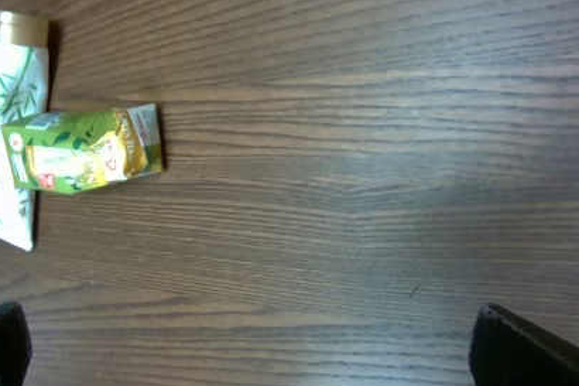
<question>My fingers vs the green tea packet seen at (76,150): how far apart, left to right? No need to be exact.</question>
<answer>5 inches to the left, roughly.</answer>
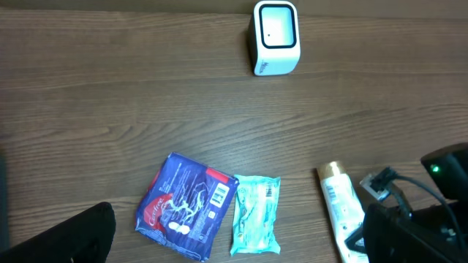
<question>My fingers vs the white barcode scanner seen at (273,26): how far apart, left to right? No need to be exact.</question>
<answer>3 inches to the right, roughly.</answer>
